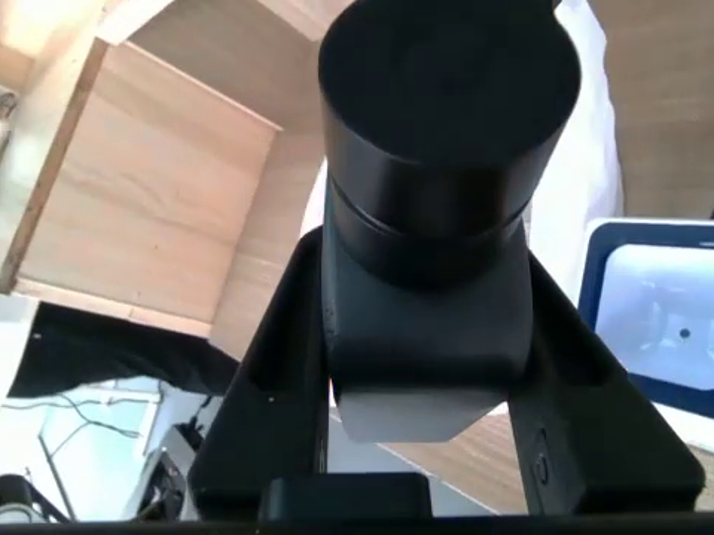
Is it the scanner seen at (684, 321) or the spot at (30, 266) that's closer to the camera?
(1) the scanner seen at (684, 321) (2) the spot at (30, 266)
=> 1
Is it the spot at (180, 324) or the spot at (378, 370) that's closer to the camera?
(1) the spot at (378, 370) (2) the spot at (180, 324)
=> 1
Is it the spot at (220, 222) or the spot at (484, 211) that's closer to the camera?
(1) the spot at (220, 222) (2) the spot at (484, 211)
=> 2
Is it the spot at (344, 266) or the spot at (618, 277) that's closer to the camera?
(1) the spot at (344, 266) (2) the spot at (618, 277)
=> 1
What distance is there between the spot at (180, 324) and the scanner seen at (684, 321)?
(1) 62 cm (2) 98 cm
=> 1
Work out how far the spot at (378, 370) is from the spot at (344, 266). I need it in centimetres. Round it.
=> 2 cm
